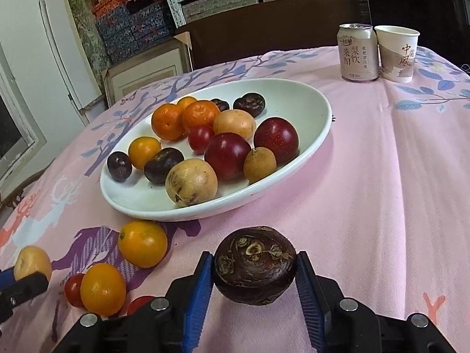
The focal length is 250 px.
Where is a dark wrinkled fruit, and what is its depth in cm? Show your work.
Position in the image: (252, 268)
Opposite edges: (214, 257), (295, 272)
Span in the image = √((295 − 214)² + (272 − 257)²) = 82 px
True span ≈ 3.7 cm
Depth = focal length × true span ÷ span in the image = 250 × 3.7 ÷ 82 = 11.3 cm
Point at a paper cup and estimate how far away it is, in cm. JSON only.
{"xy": [396, 41], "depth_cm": 25.3}
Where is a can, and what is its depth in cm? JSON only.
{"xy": [356, 38], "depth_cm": 27.9}
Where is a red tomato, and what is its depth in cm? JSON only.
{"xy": [73, 285], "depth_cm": 14.3}
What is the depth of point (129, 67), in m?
1.114
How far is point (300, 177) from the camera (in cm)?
20.5
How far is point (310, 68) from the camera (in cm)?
39.5
